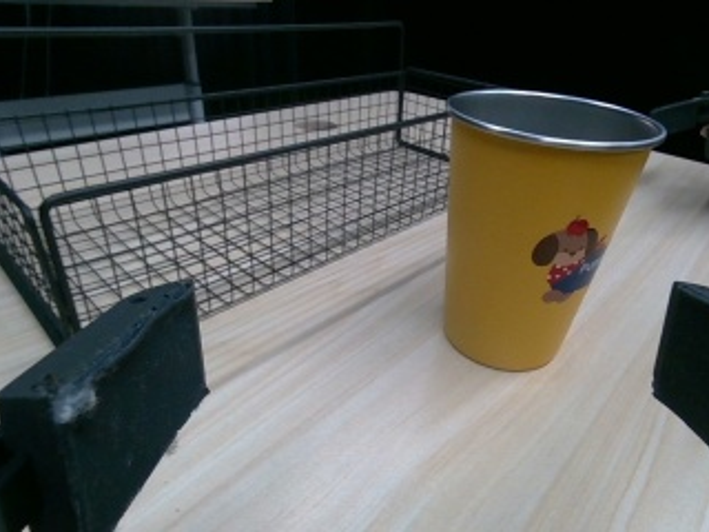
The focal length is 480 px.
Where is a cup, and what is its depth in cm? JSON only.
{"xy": [550, 149], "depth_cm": 16.1}
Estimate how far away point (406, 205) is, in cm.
38.3
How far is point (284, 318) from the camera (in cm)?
24.9
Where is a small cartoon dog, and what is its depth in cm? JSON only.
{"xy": [570, 249], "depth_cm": 18.4}
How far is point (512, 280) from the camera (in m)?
0.195
